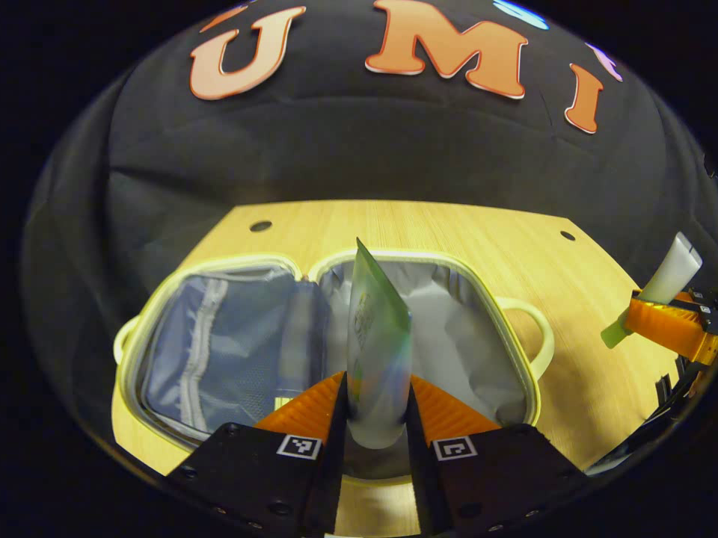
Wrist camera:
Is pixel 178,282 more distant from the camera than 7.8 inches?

yes

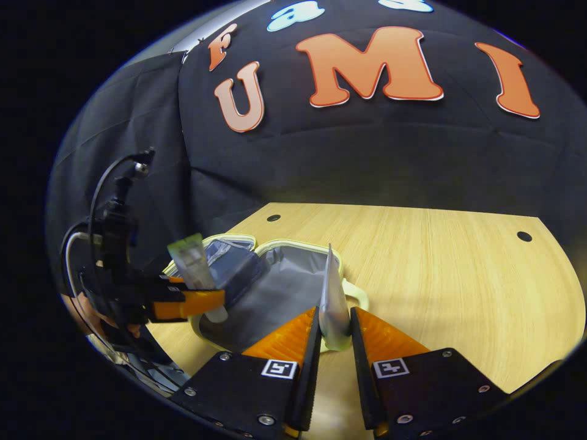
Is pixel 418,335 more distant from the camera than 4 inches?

yes

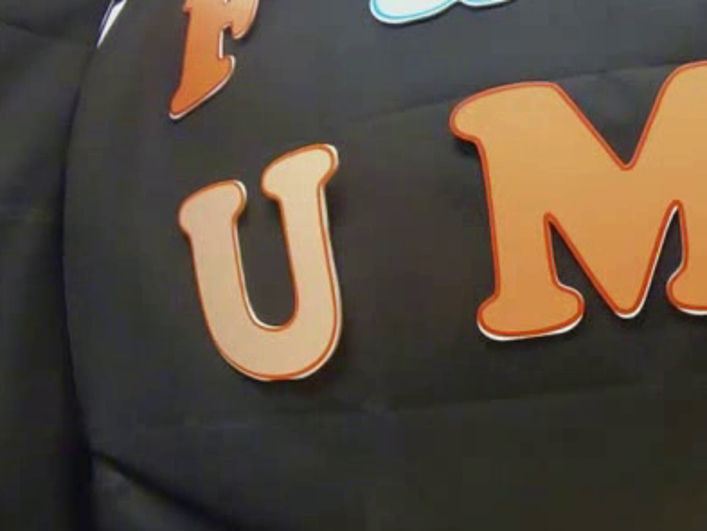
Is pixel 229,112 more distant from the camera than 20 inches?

yes

